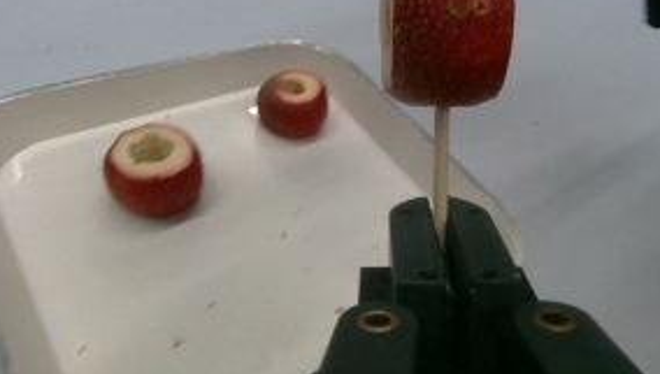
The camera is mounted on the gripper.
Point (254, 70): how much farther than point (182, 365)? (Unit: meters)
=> 0.087 m
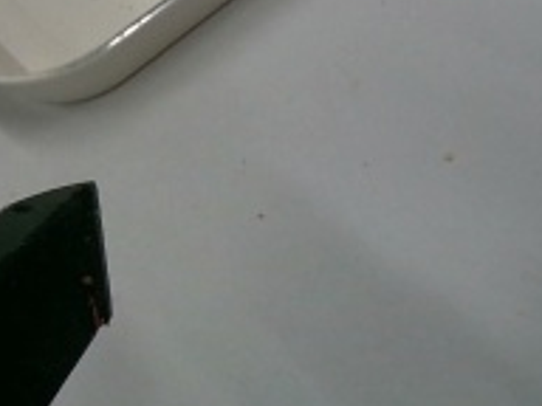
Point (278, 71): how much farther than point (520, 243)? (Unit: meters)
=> 0.041 m
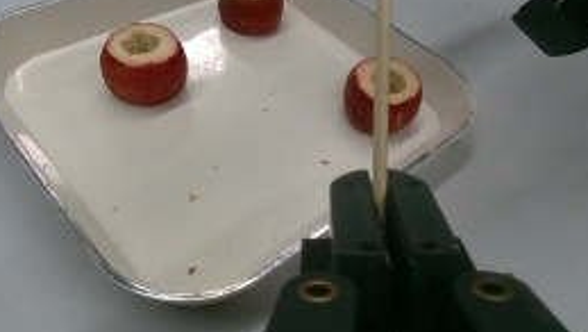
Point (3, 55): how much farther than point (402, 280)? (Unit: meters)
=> 0.120 m
